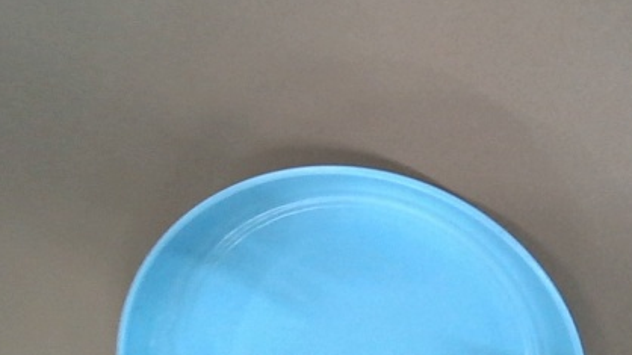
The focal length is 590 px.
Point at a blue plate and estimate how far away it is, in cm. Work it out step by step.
Position in the image: (334, 268)
Opposite edges: (124, 310), (567, 313)
Apparent span = √((567 − 124)² + (313 − 310)²) = 443 px
Actual span ≈ 17.9 cm
Distance from the camera = focal length × actual span ÷ apparent span = 590 × 17.9 ÷ 443 = 23.8 cm
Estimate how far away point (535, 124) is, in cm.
23.2
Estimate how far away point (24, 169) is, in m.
0.265
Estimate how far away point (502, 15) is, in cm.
22.4
